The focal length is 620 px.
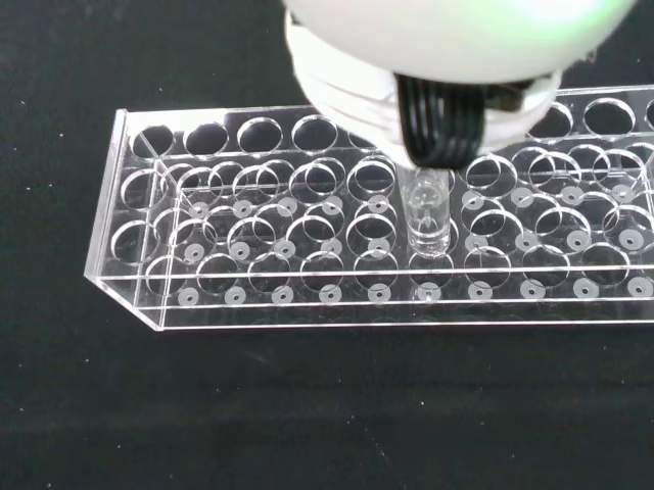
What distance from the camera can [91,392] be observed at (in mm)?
305

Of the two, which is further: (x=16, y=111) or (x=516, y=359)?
(x=16, y=111)

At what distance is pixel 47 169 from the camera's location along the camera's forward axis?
36.3 centimetres

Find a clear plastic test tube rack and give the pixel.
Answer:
[306, 255]

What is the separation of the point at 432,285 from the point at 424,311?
1.4cm

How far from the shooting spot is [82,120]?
0.375 meters

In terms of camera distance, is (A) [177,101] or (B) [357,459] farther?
(A) [177,101]

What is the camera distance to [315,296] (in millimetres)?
306

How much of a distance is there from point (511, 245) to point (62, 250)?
235 millimetres

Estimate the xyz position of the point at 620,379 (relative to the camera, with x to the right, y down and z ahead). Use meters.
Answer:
(0.130, 0.060, 0.282)

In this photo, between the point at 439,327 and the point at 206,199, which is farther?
the point at 206,199

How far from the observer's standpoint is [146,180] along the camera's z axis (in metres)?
0.297

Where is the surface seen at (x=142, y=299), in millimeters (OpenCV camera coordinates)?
(-85, 24, 285)

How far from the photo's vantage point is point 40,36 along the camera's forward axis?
40.8 cm

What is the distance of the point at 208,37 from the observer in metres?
0.392

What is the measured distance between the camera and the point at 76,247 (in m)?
0.340

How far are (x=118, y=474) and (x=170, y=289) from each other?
0.289 feet

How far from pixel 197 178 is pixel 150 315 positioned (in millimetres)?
80
